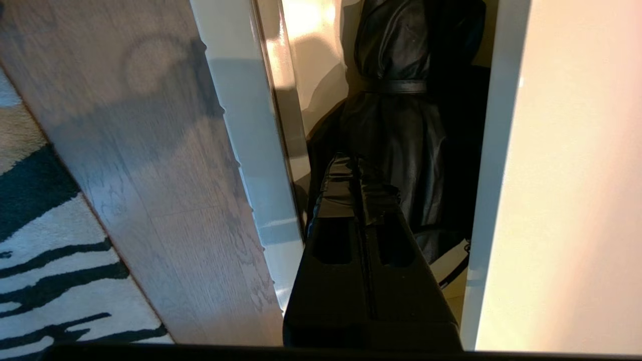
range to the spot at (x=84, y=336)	70 cm
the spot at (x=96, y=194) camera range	56 cm
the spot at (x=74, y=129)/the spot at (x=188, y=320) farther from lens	The spot at (x=188, y=320)
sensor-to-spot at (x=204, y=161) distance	56 cm
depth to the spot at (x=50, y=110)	48 cm
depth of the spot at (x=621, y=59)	13 cm
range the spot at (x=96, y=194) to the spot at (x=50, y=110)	15 cm
